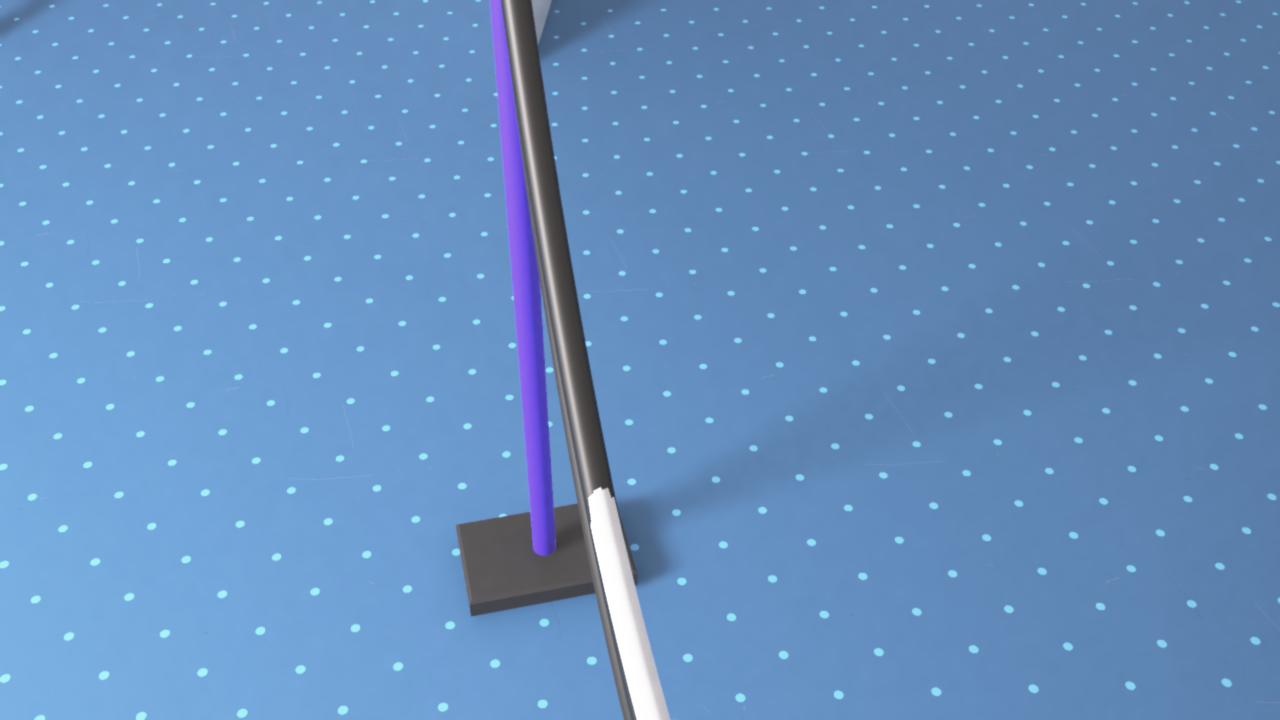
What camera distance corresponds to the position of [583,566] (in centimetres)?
75.4

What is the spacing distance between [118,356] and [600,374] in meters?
0.34

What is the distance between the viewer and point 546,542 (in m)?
0.75

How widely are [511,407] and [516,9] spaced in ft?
1.37

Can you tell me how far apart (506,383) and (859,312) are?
268mm

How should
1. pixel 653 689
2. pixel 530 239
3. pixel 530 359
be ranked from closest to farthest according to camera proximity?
pixel 653 689, pixel 530 239, pixel 530 359

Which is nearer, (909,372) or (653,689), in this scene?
(653,689)

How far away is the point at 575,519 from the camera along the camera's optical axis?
0.78m

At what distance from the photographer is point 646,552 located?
0.78m

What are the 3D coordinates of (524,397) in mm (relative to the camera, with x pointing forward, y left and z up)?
(676, 61, -20)

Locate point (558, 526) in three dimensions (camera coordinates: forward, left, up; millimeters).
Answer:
(777, 49, -101)

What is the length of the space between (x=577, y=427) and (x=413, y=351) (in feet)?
1.49

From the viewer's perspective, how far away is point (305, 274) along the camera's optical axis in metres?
0.98

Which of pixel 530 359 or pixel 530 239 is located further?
pixel 530 359

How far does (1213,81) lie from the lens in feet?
3.96

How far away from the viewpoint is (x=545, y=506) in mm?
732

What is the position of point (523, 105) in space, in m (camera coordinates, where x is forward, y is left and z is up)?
(0.499, 0.045, 0.099)

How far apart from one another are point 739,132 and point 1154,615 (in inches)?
22.26

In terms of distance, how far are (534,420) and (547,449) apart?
0.03 metres

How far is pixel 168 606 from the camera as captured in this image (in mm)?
750

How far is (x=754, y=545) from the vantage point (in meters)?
0.79

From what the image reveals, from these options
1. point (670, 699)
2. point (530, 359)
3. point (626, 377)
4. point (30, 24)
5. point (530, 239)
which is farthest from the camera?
point (30, 24)
